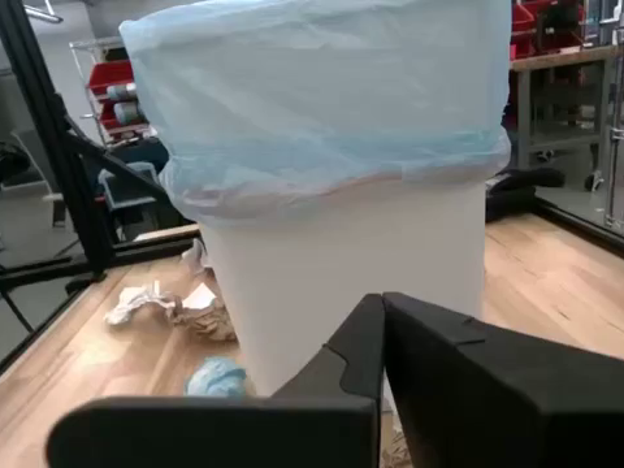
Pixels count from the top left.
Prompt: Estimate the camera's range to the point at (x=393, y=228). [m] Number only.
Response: 0.233

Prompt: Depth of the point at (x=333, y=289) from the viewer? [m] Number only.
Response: 0.243

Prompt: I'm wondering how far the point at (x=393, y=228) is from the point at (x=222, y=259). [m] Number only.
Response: 0.100

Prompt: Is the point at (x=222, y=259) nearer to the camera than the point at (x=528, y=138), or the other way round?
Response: point at (x=222, y=259)

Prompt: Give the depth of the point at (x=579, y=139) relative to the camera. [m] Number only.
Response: 3.081

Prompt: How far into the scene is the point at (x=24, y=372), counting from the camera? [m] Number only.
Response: 0.484

